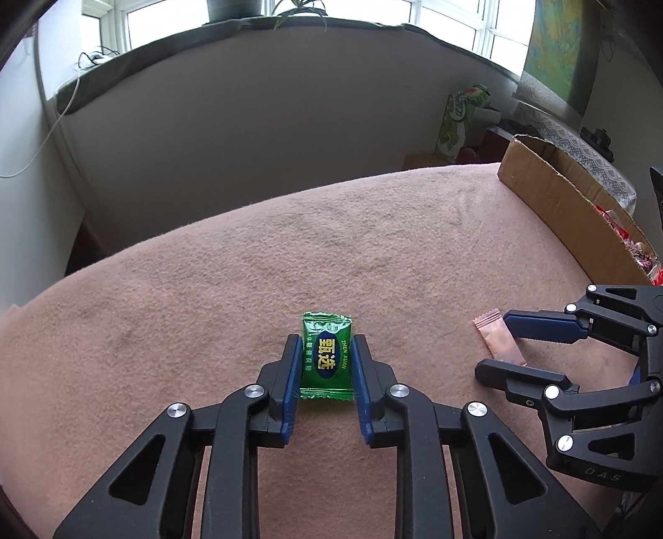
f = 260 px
From the lens, point (498, 140) is about 0.59 m away.
The distance of the green candy at pixel (326, 359) from the pink-covered table at pixel (206, 270) is about 0.10 m.
In camera coordinates, point (307, 354) has a depth of 0.12 m.
The depth at point (407, 337) is 0.13 m.
Depth-wise, point (289, 164) exceeds point (317, 305) by 0.49 m.
Seen from the camera, the green candy at pixel (326, 359) lies at a depth of 0.12 m.
distance from point (407, 337) to point (498, 140) is roughly 0.79 m
The image puts the pink-covered table at pixel (206, 270) at a depth of 0.15 m.
